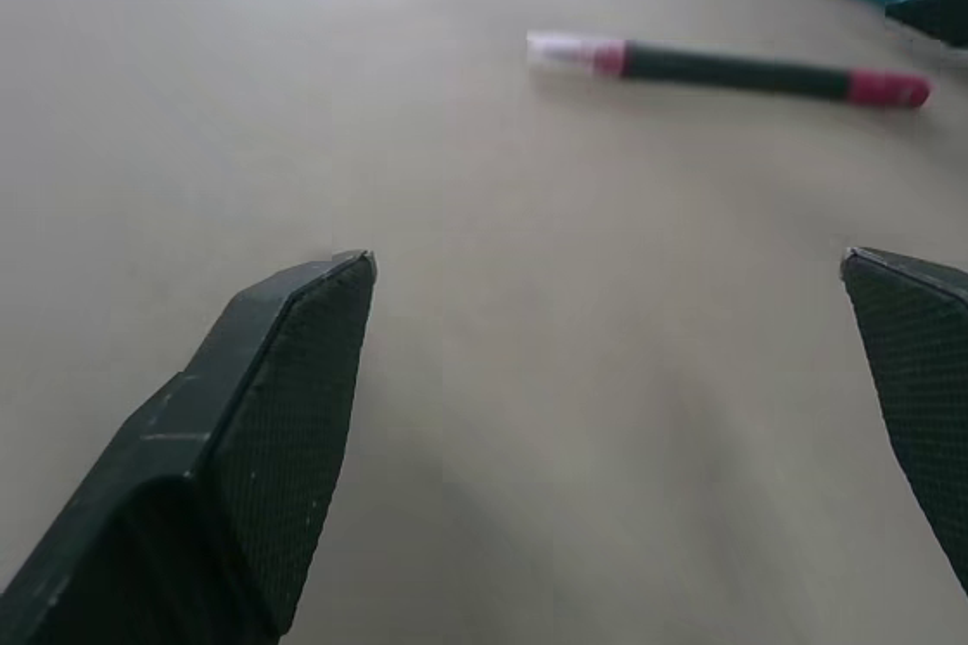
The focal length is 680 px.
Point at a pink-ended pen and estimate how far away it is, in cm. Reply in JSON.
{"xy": [597, 56], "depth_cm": 21.0}
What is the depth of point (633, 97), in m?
0.205
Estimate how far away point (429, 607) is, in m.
0.096
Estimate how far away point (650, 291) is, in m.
0.153
